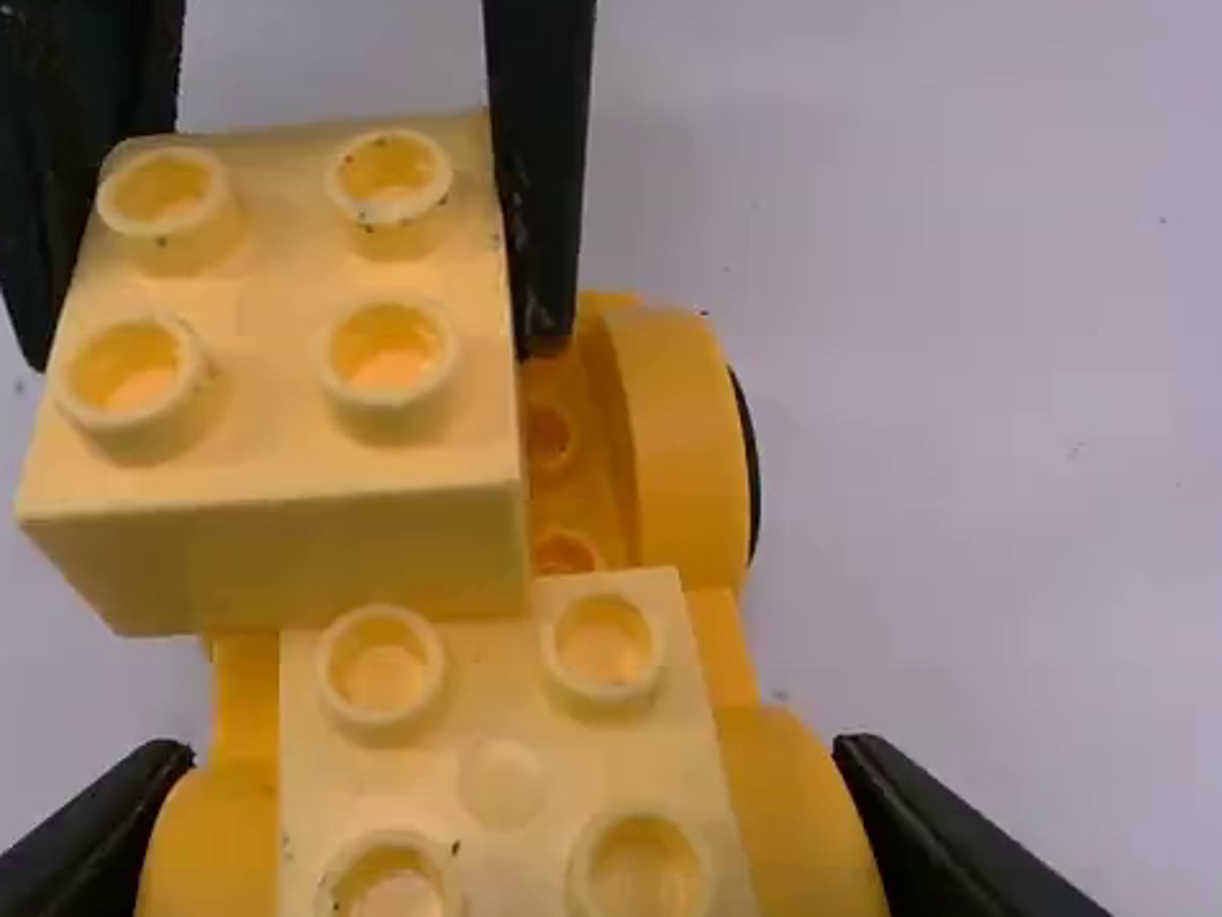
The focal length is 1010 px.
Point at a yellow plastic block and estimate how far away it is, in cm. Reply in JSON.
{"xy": [277, 436], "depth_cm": 6.6}
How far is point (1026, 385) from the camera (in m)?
0.15
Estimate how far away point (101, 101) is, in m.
0.09
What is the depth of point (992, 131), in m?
0.18
